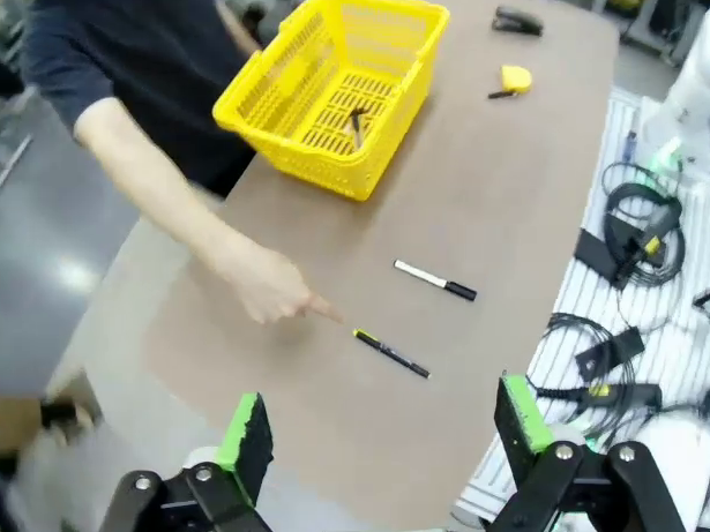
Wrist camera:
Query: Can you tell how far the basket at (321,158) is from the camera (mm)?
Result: about 528 millimetres
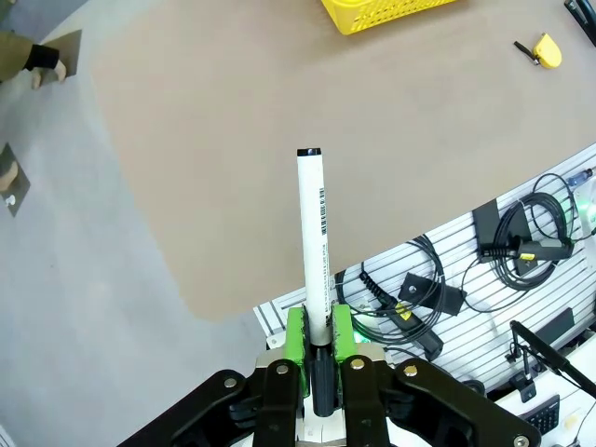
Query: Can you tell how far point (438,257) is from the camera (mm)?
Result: about 649 millimetres
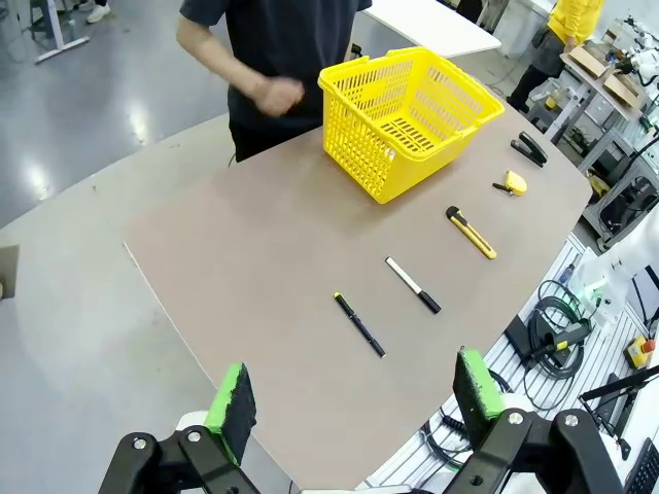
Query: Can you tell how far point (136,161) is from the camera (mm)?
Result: about 1755 millimetres
